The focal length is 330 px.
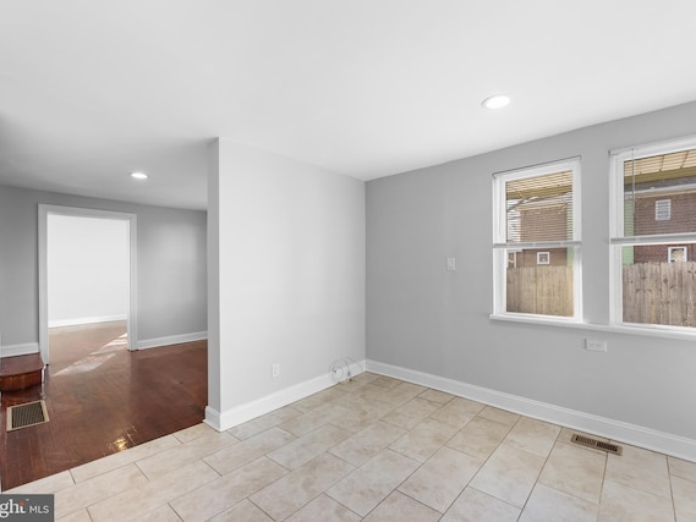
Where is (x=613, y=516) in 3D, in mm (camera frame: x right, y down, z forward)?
(1460, 1403, 1740)

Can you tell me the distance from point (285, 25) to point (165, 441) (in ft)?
9.79

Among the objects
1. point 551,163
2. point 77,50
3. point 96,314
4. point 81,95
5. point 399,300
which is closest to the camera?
point 77,50

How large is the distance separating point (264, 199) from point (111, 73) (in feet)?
4.76

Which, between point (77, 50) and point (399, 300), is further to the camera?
point (399, 300)

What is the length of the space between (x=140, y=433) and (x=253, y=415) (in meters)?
0.90

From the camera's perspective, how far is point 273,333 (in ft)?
10.7

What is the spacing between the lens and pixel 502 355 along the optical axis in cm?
309

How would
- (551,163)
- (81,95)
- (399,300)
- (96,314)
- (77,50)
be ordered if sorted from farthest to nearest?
(96,314), (399,300), (551,163), (81,95), (77,50)

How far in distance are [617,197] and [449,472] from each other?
2.43 metres

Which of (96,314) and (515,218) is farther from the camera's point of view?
(96,314)

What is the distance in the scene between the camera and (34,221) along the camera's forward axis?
4.90 meters

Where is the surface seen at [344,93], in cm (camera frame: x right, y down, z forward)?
(-2, -109, 215)

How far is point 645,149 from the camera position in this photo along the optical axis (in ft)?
7.88

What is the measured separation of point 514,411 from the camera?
2982mm

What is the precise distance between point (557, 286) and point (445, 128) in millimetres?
1706

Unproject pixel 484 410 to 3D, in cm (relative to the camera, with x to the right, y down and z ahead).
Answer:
(131, 141, 306)

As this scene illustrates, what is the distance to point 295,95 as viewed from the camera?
2186 mm

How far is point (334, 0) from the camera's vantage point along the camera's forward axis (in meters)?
1.39

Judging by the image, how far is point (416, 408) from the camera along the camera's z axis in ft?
10.2

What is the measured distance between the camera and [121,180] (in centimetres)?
430

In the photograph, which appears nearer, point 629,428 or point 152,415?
point 629,428

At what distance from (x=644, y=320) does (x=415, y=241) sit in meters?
2.12
